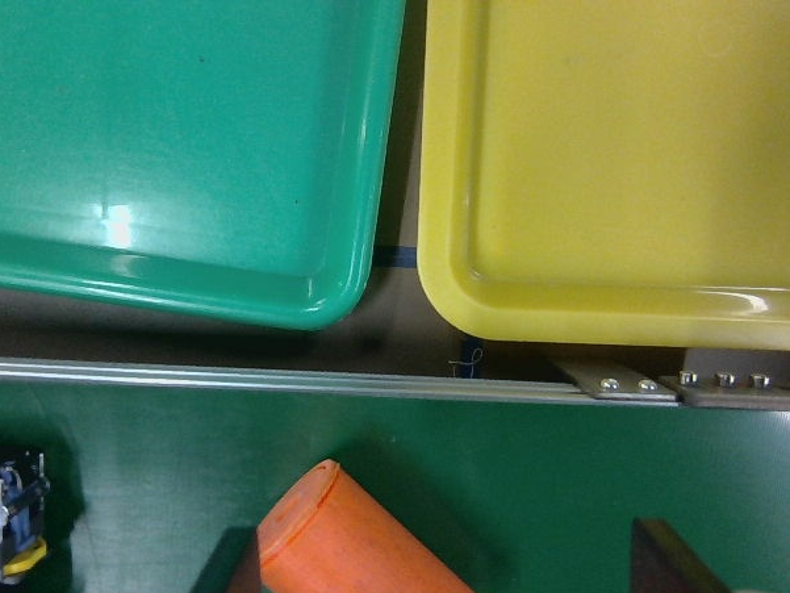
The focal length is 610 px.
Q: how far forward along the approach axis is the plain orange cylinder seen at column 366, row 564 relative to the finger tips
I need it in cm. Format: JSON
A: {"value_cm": 2.9}
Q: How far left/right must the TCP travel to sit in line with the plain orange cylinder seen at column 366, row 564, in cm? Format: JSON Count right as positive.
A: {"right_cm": -2.1}
